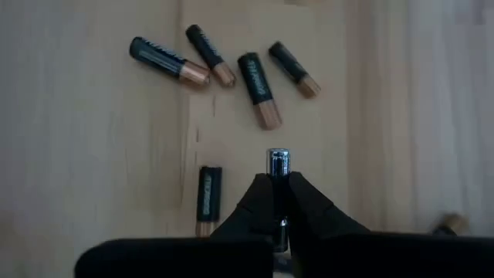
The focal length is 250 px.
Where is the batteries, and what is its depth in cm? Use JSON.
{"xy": [258, 89], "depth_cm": 15.4}
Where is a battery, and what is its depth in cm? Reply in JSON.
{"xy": [278, 164], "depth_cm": 9.9}
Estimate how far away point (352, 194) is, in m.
0.169
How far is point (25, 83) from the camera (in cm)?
14.9
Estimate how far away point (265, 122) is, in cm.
15.7
